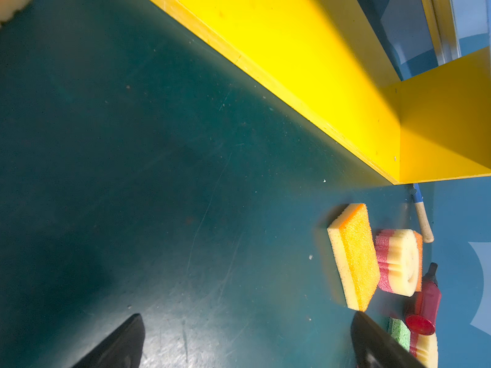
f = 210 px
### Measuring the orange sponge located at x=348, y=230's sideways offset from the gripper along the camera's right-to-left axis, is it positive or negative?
negative

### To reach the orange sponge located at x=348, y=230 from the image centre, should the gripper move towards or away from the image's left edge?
away from

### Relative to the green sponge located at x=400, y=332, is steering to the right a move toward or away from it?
toward

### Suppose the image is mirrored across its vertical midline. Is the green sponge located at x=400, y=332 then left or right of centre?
left

